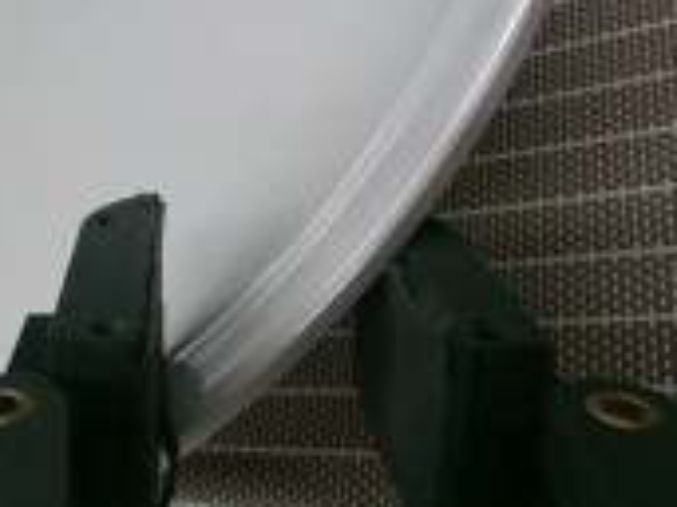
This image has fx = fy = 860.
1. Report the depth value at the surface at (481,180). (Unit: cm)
18.8 cm
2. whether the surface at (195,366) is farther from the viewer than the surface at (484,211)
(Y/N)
N
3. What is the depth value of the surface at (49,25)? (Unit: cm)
19.3 cm
